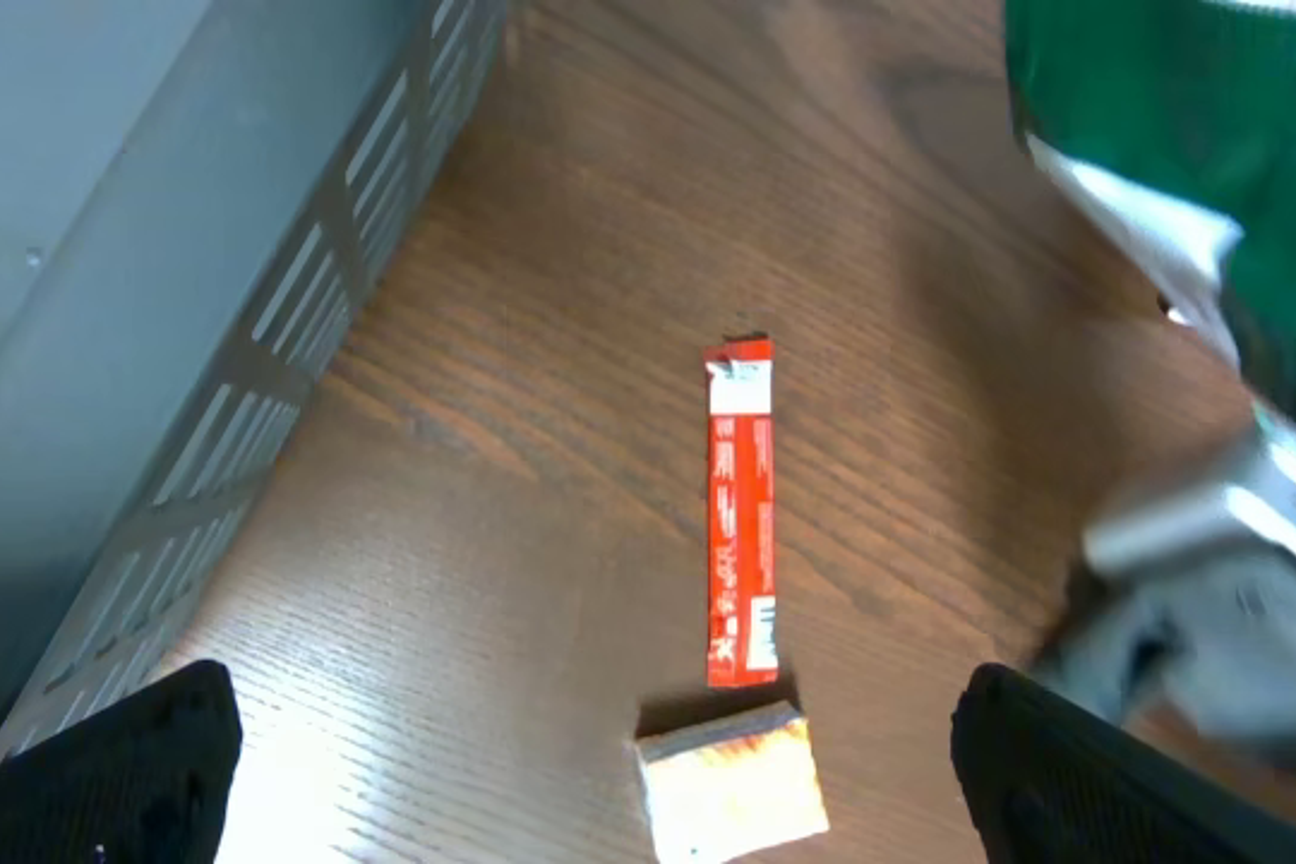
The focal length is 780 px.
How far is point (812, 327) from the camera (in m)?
0.38
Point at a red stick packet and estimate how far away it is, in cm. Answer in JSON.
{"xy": [740, 454], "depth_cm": 35.5}
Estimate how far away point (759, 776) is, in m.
0.33
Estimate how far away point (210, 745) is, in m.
0.09
